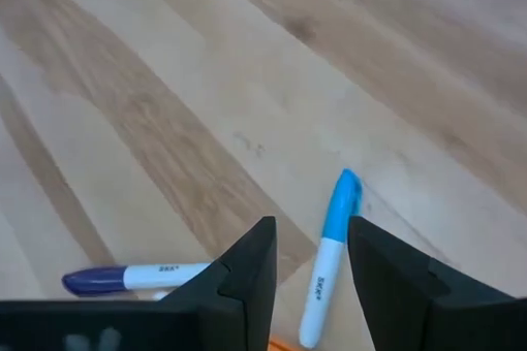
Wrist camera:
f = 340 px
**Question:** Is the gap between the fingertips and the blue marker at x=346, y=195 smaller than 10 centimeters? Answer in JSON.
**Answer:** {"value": true}

